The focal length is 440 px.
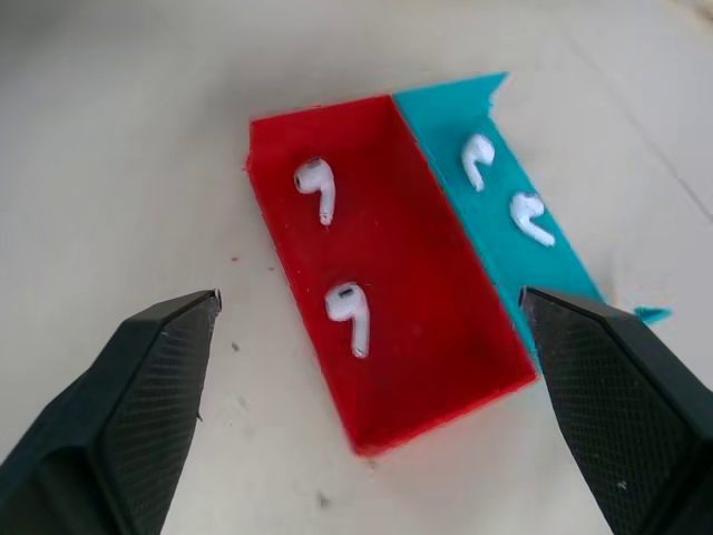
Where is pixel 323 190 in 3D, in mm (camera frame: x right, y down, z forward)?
(-14, -40, 229)

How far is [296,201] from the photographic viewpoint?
0.234m

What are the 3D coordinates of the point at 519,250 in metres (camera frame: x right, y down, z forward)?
(0.095, -0.009, 0.246)

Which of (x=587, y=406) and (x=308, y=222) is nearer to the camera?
(x=587, y=406)

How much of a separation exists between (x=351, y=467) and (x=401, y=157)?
6.03 inches

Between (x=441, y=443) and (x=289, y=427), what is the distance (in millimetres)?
69

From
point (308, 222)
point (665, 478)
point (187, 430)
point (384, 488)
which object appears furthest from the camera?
point (308, 222)

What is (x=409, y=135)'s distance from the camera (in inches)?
8.75

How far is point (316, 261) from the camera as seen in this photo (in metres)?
0.224

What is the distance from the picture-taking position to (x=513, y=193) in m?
0.260

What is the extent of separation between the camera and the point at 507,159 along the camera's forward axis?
0.267 meters

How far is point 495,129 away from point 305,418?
0.204 m

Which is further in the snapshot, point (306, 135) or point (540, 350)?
point (306, 135)

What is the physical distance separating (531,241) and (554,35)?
192mm

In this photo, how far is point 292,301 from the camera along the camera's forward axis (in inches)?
8.51

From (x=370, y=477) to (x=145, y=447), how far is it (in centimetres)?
14.5

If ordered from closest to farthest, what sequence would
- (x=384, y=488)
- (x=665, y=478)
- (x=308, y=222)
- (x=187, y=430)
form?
(x=665, y=478)
(x=187, y=430)
(x=384, y=488)
(x=308, y=222)

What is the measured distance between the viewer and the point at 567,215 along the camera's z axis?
10.45 inches

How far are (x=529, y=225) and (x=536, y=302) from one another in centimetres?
16.6

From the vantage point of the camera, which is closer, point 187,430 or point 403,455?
point 187,430

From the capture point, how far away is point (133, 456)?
0.062 m

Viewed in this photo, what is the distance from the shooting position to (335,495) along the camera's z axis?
18.5 centimetres

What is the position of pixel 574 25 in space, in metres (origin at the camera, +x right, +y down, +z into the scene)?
(0.177, -0.192, 0.345)
